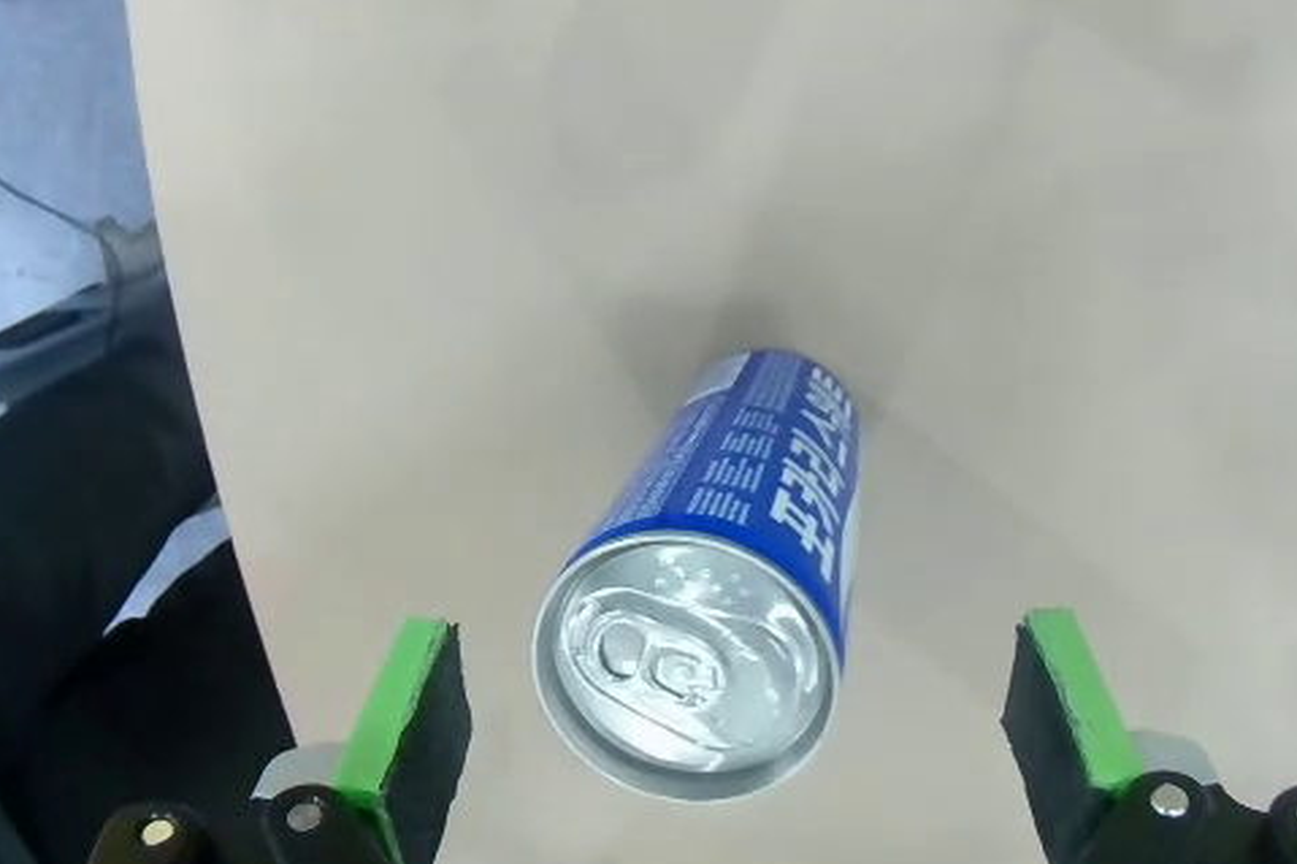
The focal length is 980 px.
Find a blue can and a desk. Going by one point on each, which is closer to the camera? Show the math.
Blue can: pixel (708, 589), depth ≈ 15.3 cm
Desk: pixel (1100, 180), depth ≈ 24.1 cm
Compare the depths: 15.3 < 24.1
Closer to the camera: blue can
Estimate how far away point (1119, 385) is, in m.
0.251
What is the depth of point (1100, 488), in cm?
25.8
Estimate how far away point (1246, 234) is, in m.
0.234
